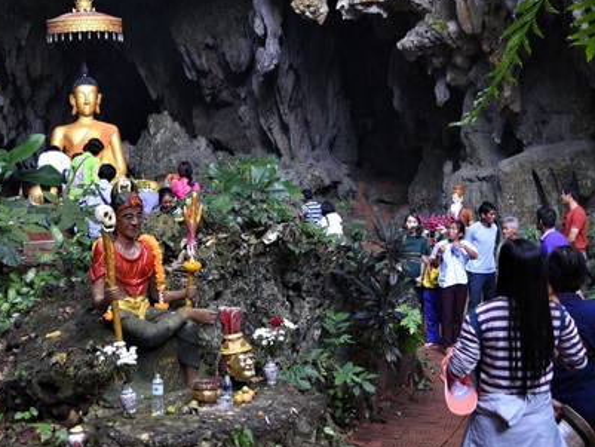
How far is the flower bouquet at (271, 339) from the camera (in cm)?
523.8
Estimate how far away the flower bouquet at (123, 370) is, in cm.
449.2
